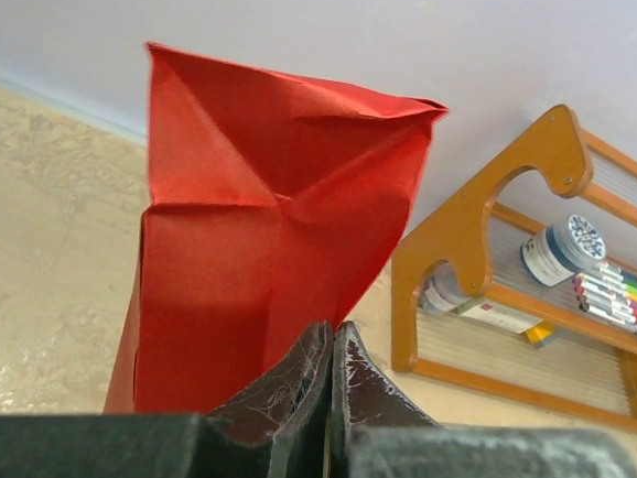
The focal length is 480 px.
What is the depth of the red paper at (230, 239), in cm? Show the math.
Real size ≈ 7.5 cm
Edge pixels: (142, 229), (387, 258)
Apparent size = sqrt((387 - 142)^2 + (258 - 229)^2) = 247 px
Depth = focal length * real size / apparent size = 480 * 7.5 / 247 = 14.6 cm
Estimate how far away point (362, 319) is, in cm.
59.8
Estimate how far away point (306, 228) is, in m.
0.141
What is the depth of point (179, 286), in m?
0.148
